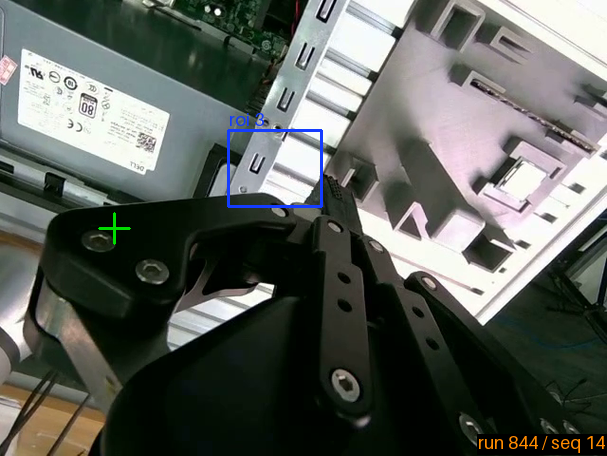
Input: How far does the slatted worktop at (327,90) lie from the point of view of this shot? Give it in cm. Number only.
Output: 34.6
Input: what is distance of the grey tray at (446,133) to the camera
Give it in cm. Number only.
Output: 35.8
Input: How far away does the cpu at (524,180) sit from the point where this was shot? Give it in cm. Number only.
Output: 36.5
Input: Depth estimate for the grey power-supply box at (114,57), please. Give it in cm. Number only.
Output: 18.9
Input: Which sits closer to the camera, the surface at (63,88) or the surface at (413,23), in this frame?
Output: surface at (63,88)
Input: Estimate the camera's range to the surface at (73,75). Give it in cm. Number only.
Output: 19.4
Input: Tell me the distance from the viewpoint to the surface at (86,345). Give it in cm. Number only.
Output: 7.3
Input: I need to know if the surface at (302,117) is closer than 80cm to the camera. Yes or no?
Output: yes
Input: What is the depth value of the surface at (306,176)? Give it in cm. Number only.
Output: 39.4
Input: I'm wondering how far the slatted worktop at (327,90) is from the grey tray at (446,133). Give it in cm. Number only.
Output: 12.0
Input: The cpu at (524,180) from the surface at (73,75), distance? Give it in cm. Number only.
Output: 37.9
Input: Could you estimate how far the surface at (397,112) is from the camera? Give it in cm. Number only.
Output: 34.9
